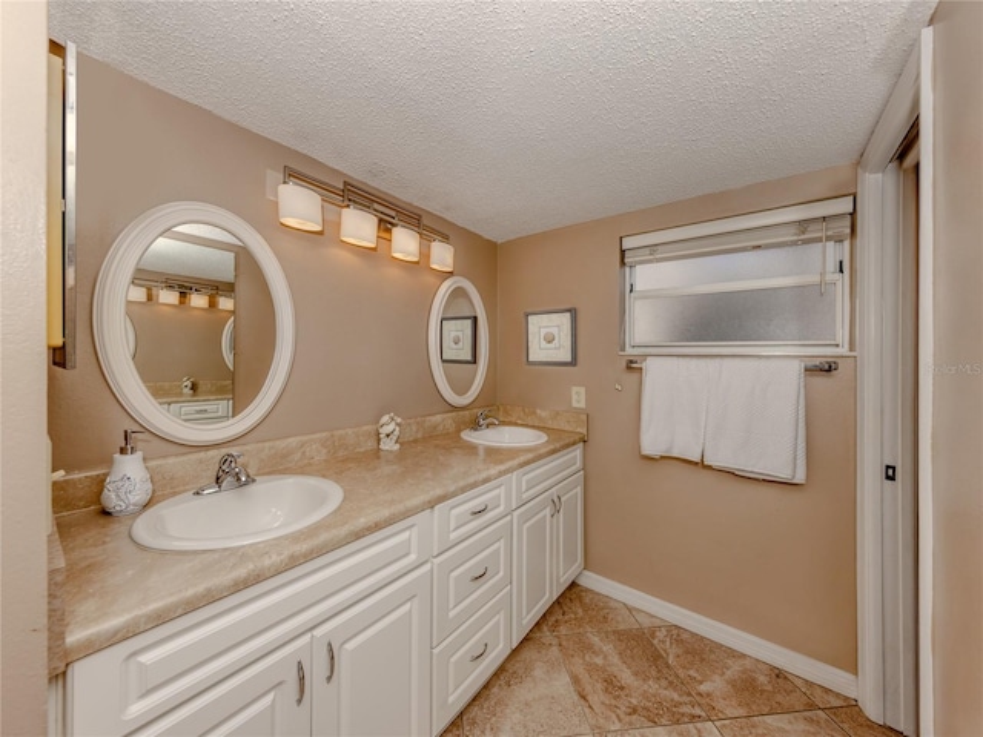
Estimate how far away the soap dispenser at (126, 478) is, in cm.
99.8
